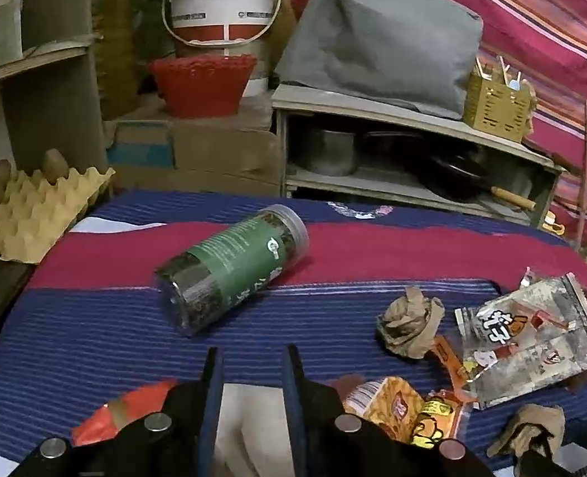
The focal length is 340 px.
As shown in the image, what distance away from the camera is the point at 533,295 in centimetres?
24.0

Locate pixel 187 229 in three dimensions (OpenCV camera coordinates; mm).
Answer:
(-107, -10, 338)

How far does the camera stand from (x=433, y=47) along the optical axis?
25.84 inches

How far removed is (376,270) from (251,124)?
16.69 inches

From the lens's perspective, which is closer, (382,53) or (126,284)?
(126,284)

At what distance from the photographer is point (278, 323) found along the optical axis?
261 mm

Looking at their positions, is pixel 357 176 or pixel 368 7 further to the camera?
pixel 357 176

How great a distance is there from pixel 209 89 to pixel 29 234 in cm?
43.2

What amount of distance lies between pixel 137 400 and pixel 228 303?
0.327 feet

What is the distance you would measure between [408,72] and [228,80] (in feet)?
1.34

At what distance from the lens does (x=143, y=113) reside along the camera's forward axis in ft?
2.23

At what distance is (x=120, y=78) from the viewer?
2.197ft

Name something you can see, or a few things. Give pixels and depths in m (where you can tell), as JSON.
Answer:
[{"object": "pale drawstring bag", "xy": [257, 454], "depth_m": 0.124}, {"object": "egg tray", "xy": [28, 213], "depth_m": 0.469}, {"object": "crumpled brown paper ball", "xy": [410, 322], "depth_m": 0.232}, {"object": "striped cloth", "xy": [83, 331], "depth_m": 0.228}, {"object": "orange snack wrapper", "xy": [408, 410], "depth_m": 0.197}, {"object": "clear printed wrapper", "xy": [530, 342]}]

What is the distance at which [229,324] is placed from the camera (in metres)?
0.26

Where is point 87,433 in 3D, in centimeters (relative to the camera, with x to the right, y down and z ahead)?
(-11.3, 10.8, 14.5)

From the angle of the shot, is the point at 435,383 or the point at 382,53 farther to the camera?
the point at 382,53

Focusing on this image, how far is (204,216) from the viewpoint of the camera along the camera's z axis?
1.177 ft

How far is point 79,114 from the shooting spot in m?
0.55
